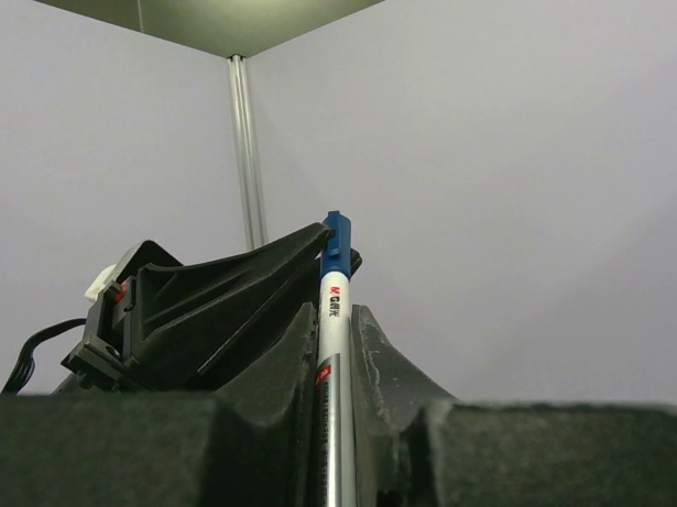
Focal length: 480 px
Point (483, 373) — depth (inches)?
28.3in.
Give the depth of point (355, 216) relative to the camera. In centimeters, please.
85.6cm.
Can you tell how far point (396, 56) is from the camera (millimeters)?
816mm.
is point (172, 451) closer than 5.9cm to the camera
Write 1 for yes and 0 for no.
1
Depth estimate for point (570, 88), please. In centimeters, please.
66.0cm.
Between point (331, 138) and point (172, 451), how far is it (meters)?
0.887m.
